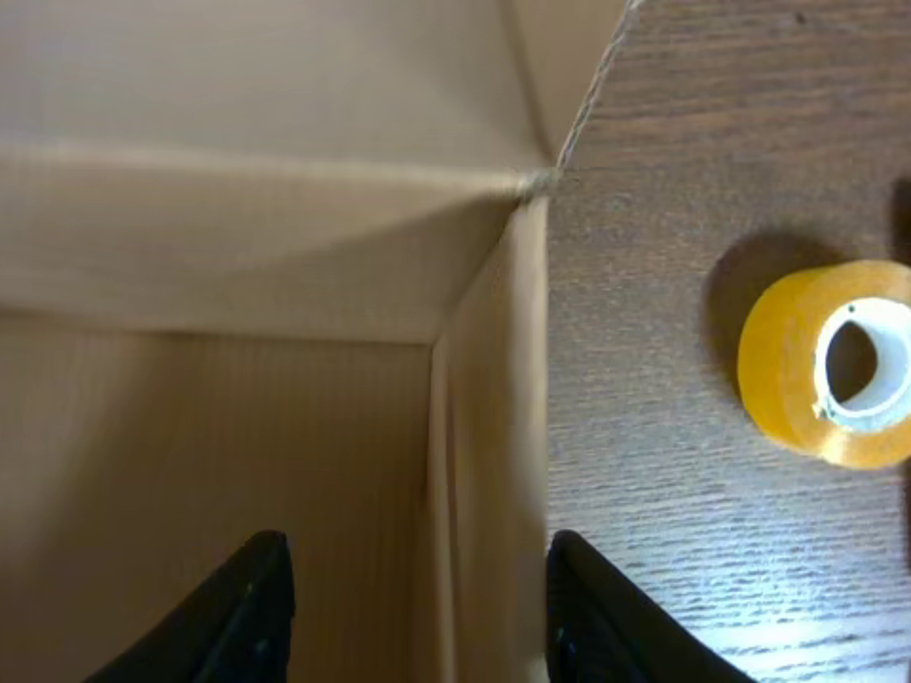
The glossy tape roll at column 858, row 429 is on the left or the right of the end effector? right
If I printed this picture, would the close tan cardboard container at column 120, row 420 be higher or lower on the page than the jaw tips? higher
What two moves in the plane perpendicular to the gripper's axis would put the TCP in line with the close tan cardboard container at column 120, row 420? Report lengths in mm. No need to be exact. left: 85, down: 21
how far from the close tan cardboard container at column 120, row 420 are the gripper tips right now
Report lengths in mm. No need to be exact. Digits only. 113
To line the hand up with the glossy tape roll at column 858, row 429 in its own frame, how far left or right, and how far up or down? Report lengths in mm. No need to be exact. right: 117, down: 22
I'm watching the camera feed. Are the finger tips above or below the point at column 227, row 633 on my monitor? above
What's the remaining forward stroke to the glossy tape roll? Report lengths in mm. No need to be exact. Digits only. 68
